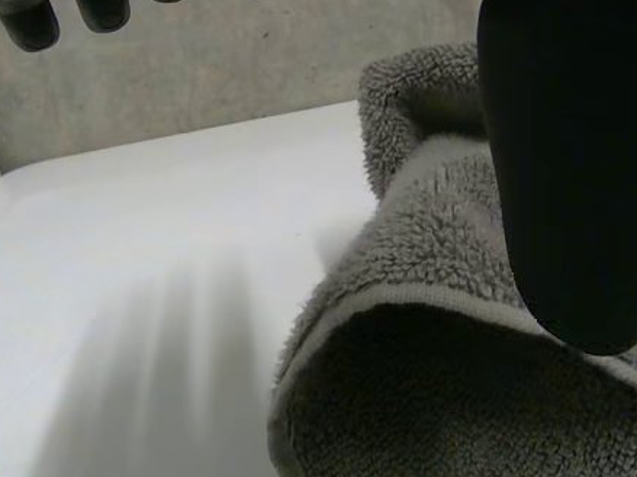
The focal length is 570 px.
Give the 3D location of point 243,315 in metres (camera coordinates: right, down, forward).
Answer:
(-0.041, 0.042, 0.311)

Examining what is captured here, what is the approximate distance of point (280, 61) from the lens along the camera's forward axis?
689 mm

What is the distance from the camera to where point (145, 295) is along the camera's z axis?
13.70 inches

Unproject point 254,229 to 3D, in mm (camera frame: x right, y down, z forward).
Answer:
(-46, -7, 410)

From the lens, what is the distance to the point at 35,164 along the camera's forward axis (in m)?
0.668

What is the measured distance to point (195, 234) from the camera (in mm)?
423

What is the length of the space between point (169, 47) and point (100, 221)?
283 millimetres

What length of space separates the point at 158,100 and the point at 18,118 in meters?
0.172

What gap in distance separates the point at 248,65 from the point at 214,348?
47.9 centimetres

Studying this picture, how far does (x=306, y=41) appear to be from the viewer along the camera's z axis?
0.685 meters

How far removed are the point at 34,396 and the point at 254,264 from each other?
145mm

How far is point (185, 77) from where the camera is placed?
67.8 centimetres

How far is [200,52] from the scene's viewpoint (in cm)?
66.9

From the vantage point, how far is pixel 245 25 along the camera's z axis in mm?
665

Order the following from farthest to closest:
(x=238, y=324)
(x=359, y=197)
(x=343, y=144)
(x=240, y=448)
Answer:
(x=343, y=144), (x=359, y=197), (x=238, y=324), (x=240, y=448)

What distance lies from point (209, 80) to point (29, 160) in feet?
0.803

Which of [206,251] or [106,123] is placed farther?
[106,123]

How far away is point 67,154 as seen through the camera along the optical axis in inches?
27.01

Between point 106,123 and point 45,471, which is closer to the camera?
point 45,471

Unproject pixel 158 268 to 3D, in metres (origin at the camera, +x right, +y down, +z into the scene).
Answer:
(-0.107, 0.020, 0.378)

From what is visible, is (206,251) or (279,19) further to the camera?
(279,19)

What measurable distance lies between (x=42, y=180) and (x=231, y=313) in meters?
0.403

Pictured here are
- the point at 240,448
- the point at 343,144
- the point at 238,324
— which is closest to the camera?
the point at 240,448
